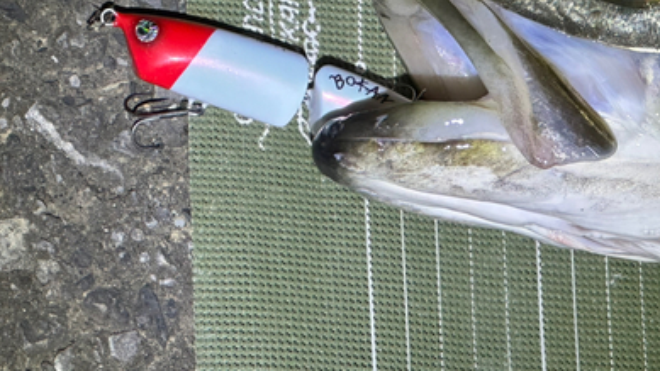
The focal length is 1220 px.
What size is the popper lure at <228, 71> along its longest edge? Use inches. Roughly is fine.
4 in
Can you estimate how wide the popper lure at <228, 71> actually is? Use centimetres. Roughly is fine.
2 cm
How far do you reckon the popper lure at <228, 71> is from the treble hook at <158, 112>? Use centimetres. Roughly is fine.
3 cm
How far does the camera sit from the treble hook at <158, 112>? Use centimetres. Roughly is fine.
37 cm
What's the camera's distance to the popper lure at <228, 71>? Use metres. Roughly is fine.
0.35 m
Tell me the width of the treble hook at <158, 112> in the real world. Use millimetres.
16 mm
